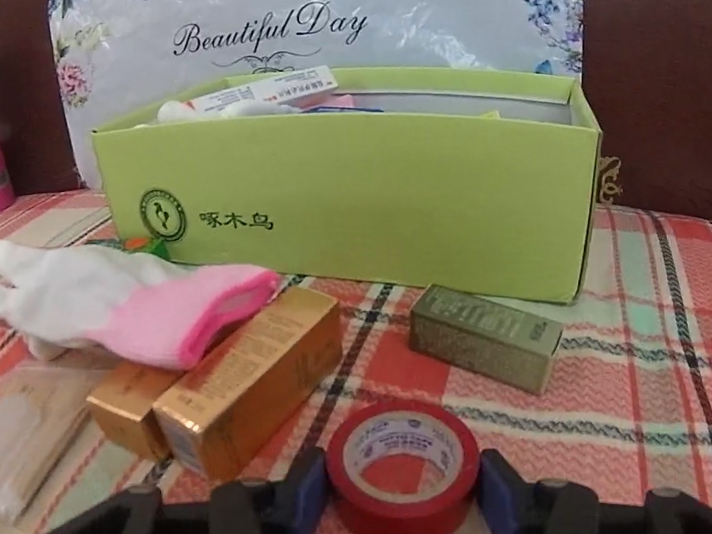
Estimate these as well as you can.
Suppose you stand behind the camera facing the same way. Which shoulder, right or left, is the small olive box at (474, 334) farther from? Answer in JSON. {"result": "left"}
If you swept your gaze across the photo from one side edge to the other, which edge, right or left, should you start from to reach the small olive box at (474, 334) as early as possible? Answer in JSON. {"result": "right"}
